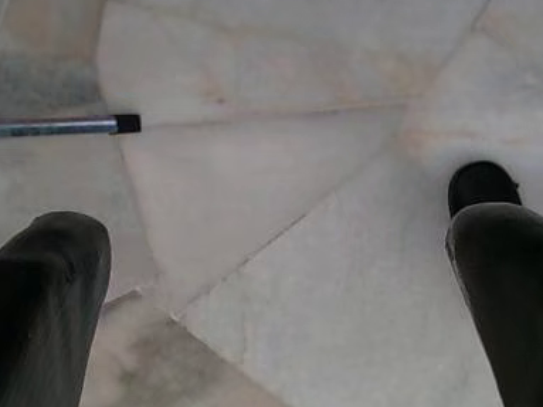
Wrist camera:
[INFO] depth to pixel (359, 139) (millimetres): 639
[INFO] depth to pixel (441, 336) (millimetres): 646
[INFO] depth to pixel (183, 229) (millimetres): 695
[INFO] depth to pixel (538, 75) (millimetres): 596
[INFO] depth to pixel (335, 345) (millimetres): 672
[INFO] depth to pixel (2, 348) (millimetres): 61
